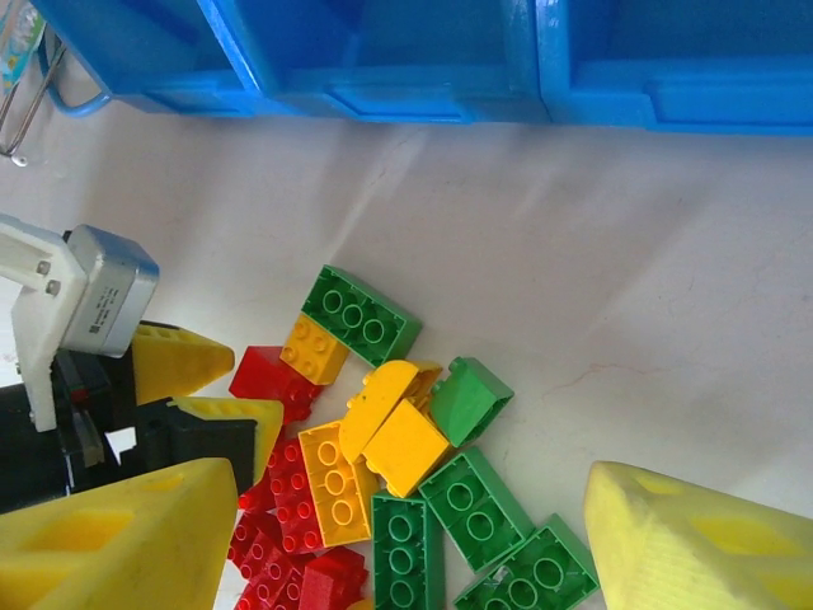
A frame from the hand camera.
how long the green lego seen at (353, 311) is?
about 0.067 m
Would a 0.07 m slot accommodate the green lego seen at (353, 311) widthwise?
yes
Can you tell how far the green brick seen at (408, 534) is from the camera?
about 0.248 m
